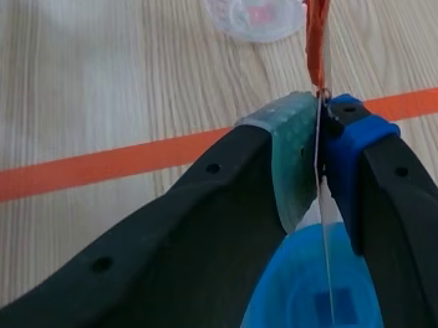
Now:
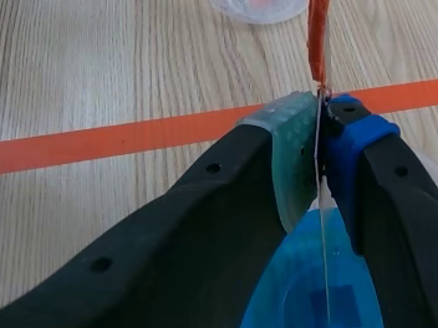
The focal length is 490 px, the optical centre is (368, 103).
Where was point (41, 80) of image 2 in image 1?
[64, 104]
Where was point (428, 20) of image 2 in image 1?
[418, 30]
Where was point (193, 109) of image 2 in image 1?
[203, 127]
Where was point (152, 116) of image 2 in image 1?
[166, 135]
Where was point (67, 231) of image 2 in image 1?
hidden
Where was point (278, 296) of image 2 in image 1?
[285, 298]
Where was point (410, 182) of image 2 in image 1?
on the gripper
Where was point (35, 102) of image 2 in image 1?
[60, 126]
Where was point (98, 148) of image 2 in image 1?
[120, 167]
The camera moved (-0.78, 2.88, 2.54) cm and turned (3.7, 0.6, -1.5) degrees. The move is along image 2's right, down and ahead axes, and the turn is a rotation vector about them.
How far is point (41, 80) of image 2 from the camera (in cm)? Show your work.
In image 1: (64, 104)
Lens distortion: too large to triangulate
Depth by eye: about 27.8 cm
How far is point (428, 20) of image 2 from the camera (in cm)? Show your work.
In image 1: (418, 30)
Lens distortion: small
With the camera's turn undone = (418, 30) rotated by (-3.7, -0.6, 1.5) degrees = (414, 63)
Disparity in y = 63 - 20 = 43 px
Pixels from centre = 63 - 103 = -40 px
Depth = (focal length * move down - pixels from centre * move ahead) / disparity = (490 * 2.88 - (-40) * 2.54) / 43 = (1411.2 - (-101.6)) / 43 = 1512.8 / 43 = 35.2 cm
